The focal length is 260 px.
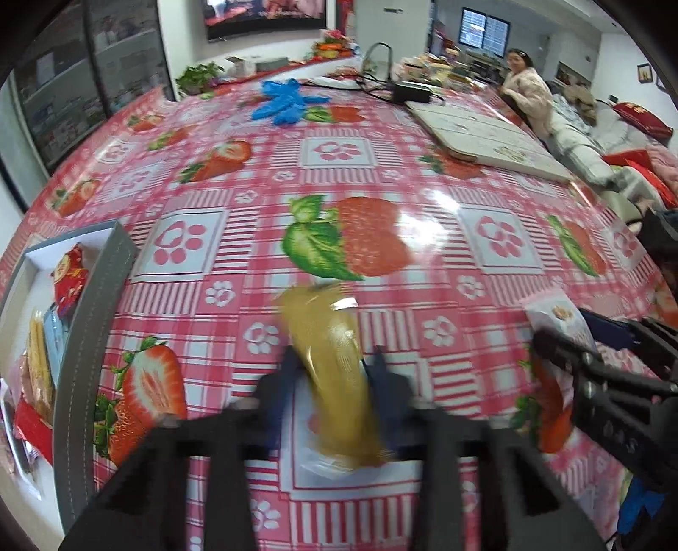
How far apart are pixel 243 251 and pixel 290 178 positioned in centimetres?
8.8

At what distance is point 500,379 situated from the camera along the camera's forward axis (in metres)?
0.12

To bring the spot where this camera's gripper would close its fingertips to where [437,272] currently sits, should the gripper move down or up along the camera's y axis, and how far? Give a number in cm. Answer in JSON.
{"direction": "up", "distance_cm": 4.5}

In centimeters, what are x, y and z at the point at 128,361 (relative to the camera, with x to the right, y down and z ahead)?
(-12.7, 4.5, 12.0)

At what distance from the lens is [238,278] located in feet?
0.50

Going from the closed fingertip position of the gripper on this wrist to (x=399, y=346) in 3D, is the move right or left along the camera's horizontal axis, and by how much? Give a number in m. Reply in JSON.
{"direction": "right", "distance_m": 0.035}

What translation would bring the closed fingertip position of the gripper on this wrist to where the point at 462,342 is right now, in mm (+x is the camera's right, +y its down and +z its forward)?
(72, -5, 1)

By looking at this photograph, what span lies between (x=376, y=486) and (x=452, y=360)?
0.08 meters

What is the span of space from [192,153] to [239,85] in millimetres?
352

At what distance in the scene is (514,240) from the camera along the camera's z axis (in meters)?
0.18

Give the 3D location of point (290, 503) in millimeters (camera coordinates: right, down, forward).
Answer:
(-20, 98, 88)

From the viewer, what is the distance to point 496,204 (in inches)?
7.90

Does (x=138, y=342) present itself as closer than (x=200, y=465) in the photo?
No

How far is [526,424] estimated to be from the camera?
0.10 m

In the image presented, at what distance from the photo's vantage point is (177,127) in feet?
1.06

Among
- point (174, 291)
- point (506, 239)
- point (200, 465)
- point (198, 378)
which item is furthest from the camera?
point (506, 239)

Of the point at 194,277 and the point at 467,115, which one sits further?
the point at 467,115

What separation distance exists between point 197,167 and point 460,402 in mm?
306

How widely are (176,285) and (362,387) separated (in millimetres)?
132

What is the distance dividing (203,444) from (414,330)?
0.12 metres

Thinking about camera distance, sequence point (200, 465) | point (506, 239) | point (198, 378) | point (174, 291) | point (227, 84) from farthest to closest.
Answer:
point (227, 84) → point (506, 239) → point (174, 291) → point (198, 378) → point (200, 465)

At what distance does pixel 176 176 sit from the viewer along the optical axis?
223 mm

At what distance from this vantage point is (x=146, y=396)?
0.11 metres

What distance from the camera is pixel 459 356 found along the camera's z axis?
0.417ft

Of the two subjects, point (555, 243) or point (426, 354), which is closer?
point (426, 354)

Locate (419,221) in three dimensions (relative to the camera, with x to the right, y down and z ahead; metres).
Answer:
(0.064, -0.050, 0.181)

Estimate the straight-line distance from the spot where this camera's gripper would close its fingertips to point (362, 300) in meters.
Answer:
0.04
